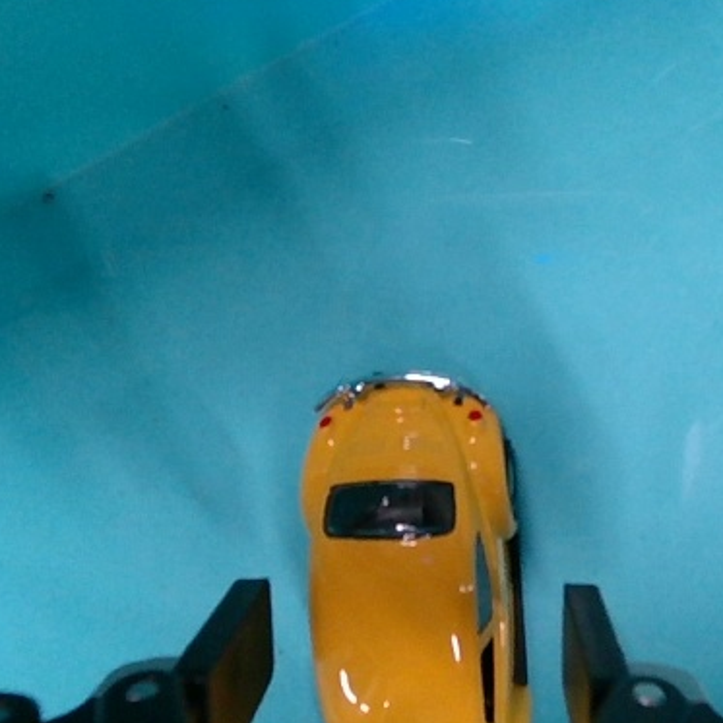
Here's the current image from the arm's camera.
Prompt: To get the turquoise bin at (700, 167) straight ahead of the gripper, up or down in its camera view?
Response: Up.

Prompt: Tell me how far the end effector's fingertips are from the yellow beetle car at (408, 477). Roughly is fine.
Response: 39 mm.

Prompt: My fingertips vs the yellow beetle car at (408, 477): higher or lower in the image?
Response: Lower.

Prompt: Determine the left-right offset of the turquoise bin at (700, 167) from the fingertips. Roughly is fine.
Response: 60 mm to the right.

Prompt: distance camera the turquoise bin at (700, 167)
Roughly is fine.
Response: 161 mm.

